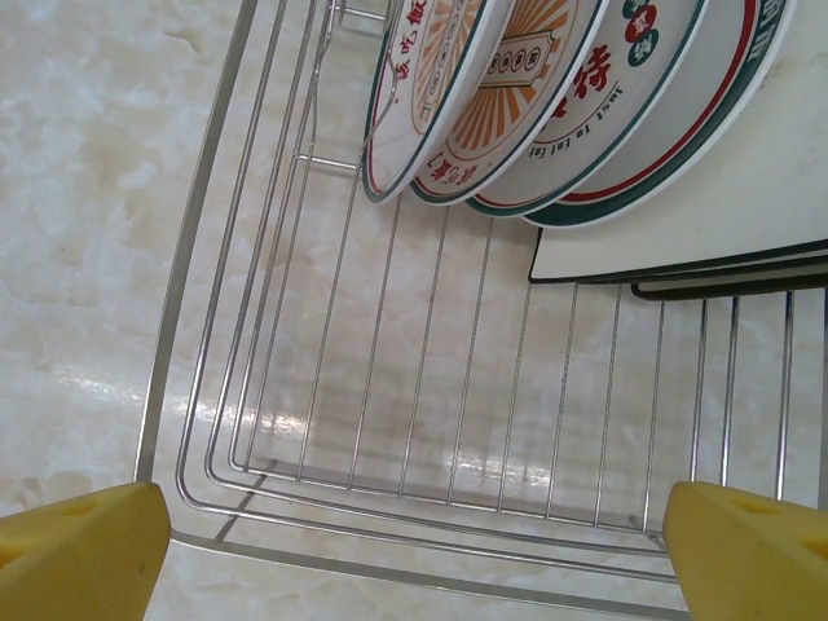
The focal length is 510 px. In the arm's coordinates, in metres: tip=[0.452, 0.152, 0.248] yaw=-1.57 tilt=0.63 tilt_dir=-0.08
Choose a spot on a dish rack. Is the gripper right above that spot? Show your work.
Dish rack: pixel (401, 413)
Where the gripper would land: (390, 437)
Offset right in the picture ≈ 0.007 m
Offset up in the picture ≈ 0.016 m
Picture right, in the arm's axes = (cos(yaw), sin(yaw)) = (cos(-1.57), sin(-1.57)) = (0.001, -1.000)
Picture up, in the arm's axes = (-sin(yaw), cos(yaw)) = (1.000, 0.001)
Move = offset right · picture right + offset up · picture up = 0.007 · (0.001, -1.000) + 0.016 · (1.000, 0.001) = (0.016, -0.007) m
New position = tip + move = (0.452, 0.152) + (0.016, -0.007) = (0.468, 0.145) m
Length of the move = √(0.016² + (-0.007)²) = 0.017 m
Lined up (within 0.02 m)? 0.017 < 0.02, so yes
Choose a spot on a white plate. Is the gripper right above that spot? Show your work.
White plate: pixel (752, 201)
Where the gripper would land: (390, 437)
Offset right in the picture ≈ 0.151 m
Offset up in the picture ≈ 0.105 m
Picture right, in the arm's axes = (cos(yaw), sin(yaw)) = (cos(-1.57), sin(-1.57)) = (0.001, -1.000)
Picture up, in the arm's axes = (-sin(yaw), cos(yaw)) = (1.000, 0.001)
Move = offset right · picture right + offset up · picture up = 0.151 · (0.001, -1.000) + 0.105 · (1.000, 0.001) = (0.105, -0.151) m
New position = tip + move = (0.452, 0.152) + (0.105, -0.151) = (0.557, 0.001) m
Length of the move = √(0.105² + (-0.151)²) = 0.184 m
Lined up (within 0.02 m)? 0.184 ≥ 0.02, so no
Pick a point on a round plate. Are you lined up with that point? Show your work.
Round plate: pixel (644, 35)
Where the gripper would land: (390, 437)
Offset right in the picture ≈ 0.111 m
Offset up in the picture ≈ 0.184 m
Picture right, in the arm's axes = (cos(yaw), sin(yaw)) = (cos(-1.57), sin(-1.57)) = (0.001, -1.000)
Picture up, in the arm's axes = (-sin(yaw), cos(yaw)) = (1.000, 0.001)
Move = offset right · picture right + offset up · picture up = 0.111 · (0.001, -1.000) + 0.184 · (1.000, 0.001) = (0.184, -0.111) m
New position = tip + move = (0.452, 0.152) + (0.184, -0.111) = (0.636, 0.041) m
Length of the move = √(0.184² + (-0.111)²) = 0.215 m
Lined up (within 0.02 m)? 0.215 ≥ 0.02, so no
